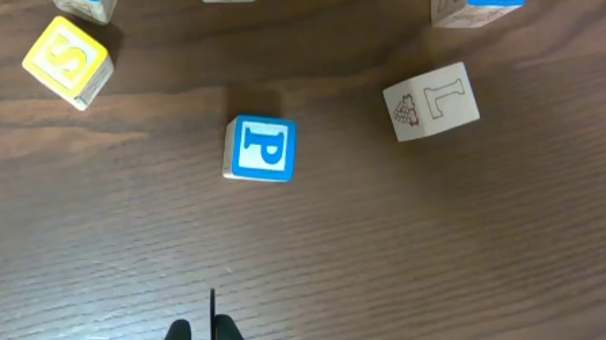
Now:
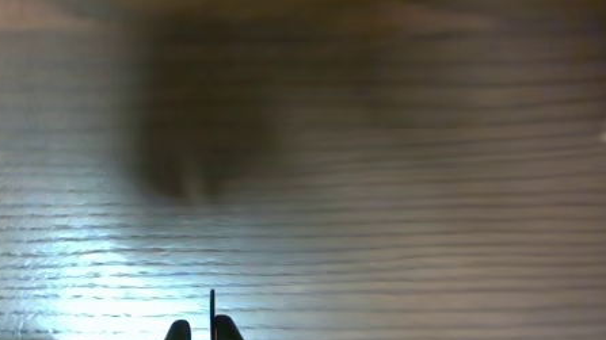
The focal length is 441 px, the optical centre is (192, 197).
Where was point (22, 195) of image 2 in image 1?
out of view
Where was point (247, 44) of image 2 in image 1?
[28, 166]
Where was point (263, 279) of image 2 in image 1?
[65, 288]
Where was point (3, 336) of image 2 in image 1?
out of view
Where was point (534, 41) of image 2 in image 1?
[172, 138]
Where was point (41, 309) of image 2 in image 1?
out of view
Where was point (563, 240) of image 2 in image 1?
[224, 234]
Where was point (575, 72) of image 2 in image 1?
[197, 149]
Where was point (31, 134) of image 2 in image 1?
out of view
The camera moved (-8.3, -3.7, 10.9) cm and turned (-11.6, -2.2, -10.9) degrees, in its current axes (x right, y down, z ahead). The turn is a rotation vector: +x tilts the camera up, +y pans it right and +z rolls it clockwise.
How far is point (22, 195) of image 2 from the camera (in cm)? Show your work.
In image 1: out of view, so can't triangulate
Depth ≈ 12.5 cm
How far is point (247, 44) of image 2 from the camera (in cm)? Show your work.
In image 1: (28, 166)
Lens distortion: small
Corrected for the turn = (28, 166) rotated by (11.6, 2.2, 10.9) degrees = (58, 45)
Parallax in x = 58 - 247 = -189 px
Pixels from centre = 58 - 192 = -134 px
Depth = (focal length · move right - pixels from centre · move ahead) / parallax = (441 · (-8.3) - (-134) · 10.9) / (-189) = (-3660.3 - (-1460.6)) / (-189) = -2199.7 / (-189) = 11.6 cm
